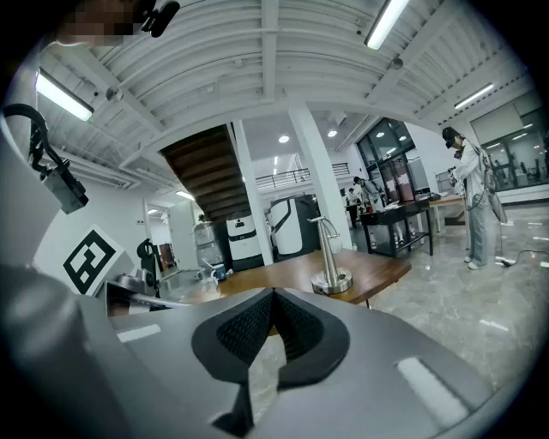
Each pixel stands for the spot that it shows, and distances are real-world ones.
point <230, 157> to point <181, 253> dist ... 3.03 m.
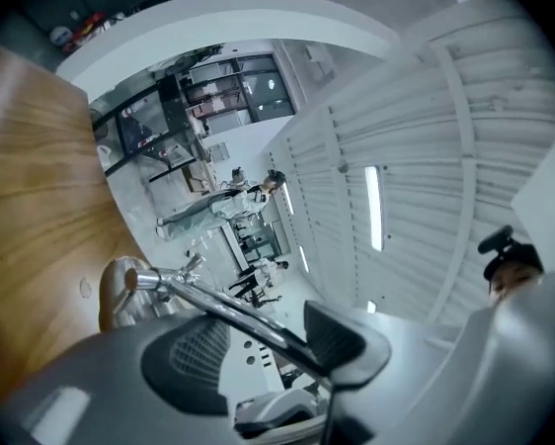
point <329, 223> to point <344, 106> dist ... 2.38 m.
